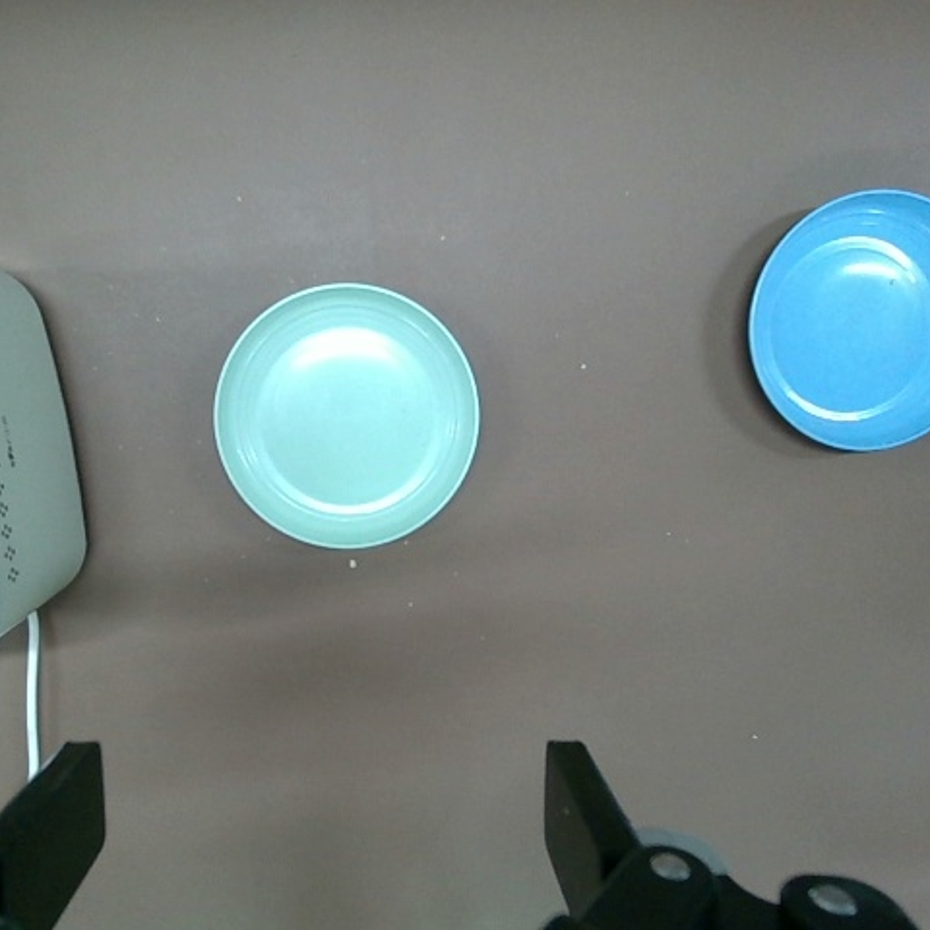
Prompt: Suppose a toy car drives from the toaster straight to the photo's right side. Does it have to cross the middle of the photo?
Response: yes

Prompt: Is the horizontal gap from the toaster to the right edge bigger than half the image width?
Response: yes

